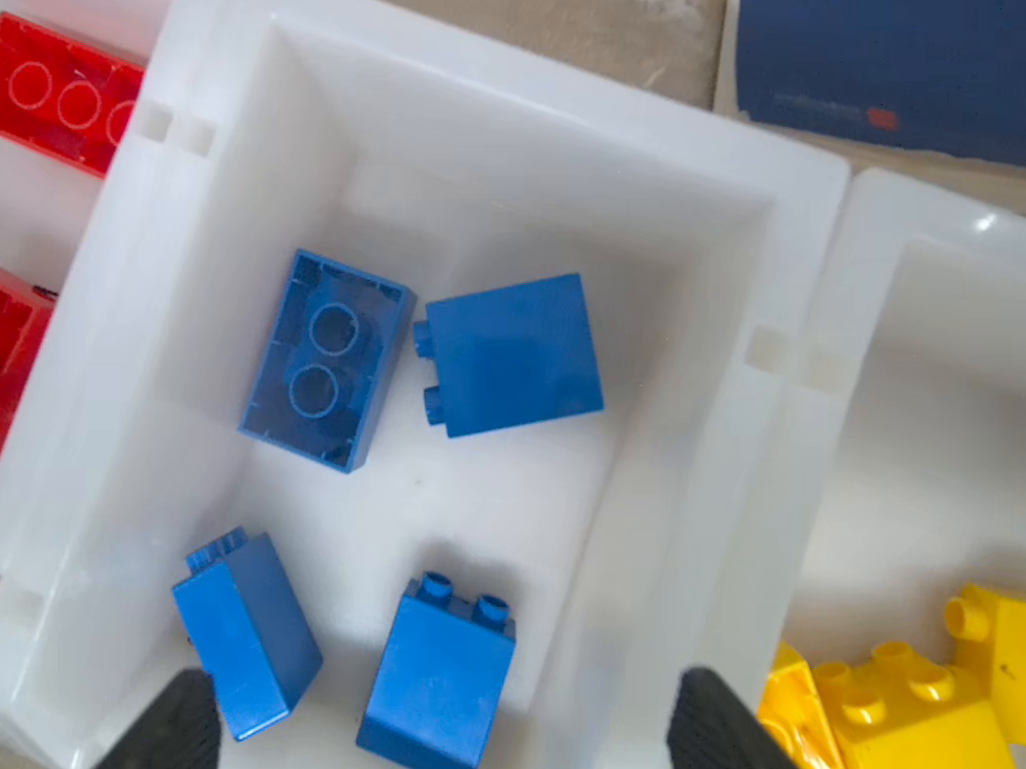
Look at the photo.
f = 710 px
Question: Would a small pan to the left move the yellow brick at pixel column 923, row 748 closer to the edge of the picture?
Answer: Yes

Question: A tool is carried from the square blue brick at pixel column 236, row 599 straight over to the yellow brick at pixel column 923, row 748. Does it head right or left in the picture?
Answer: Right

Question: If the camera panned left, would the square blue brick at pixel column 236, row 599's distance from the centre of the view grow?
Answer: No

